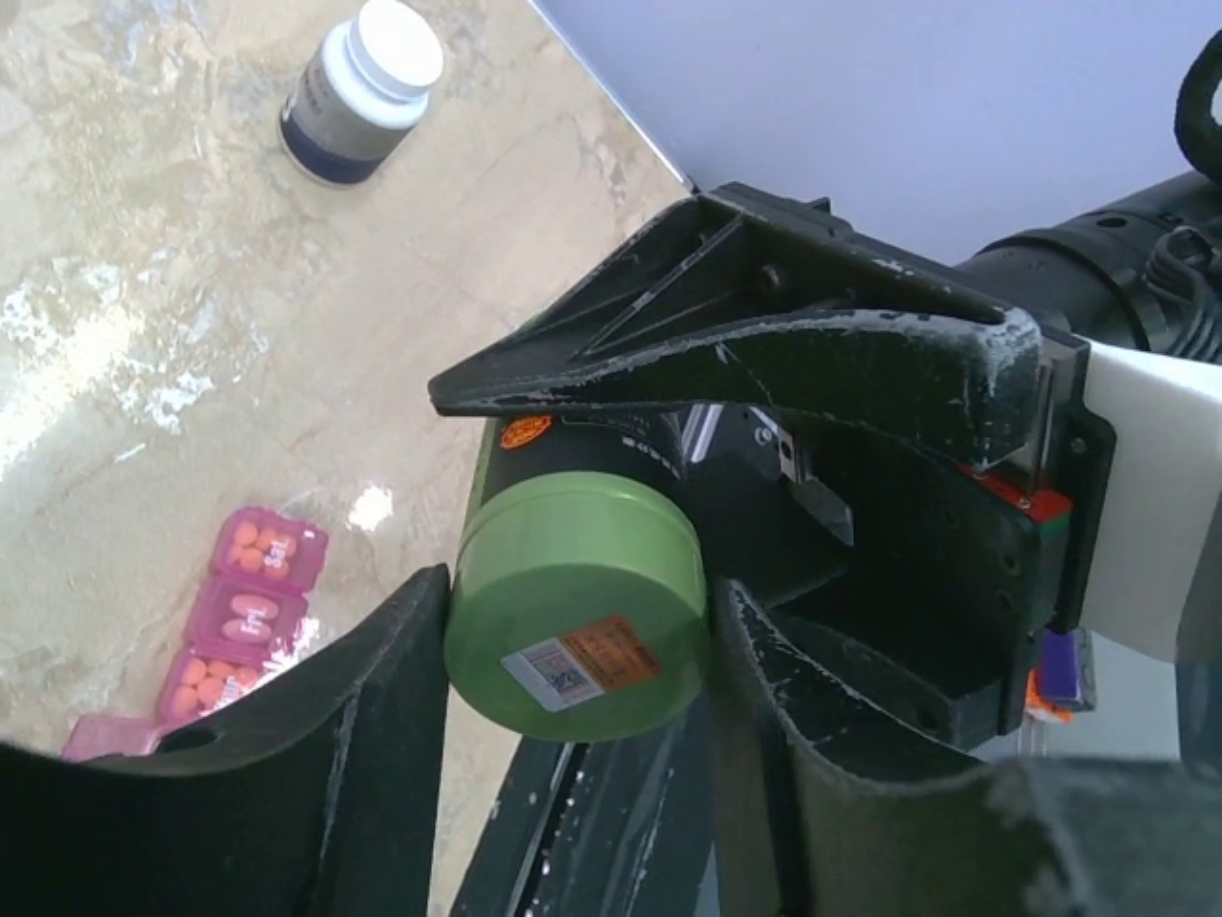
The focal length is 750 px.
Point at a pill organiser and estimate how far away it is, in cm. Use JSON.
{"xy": [273, 553], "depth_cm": 30.3}
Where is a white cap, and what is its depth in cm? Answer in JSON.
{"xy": [396, 48], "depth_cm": 31.8}
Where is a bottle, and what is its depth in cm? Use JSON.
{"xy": [358, 100], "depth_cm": 32.4}
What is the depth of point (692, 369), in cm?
13.8
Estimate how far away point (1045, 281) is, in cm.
15.2
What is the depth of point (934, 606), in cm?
15.7
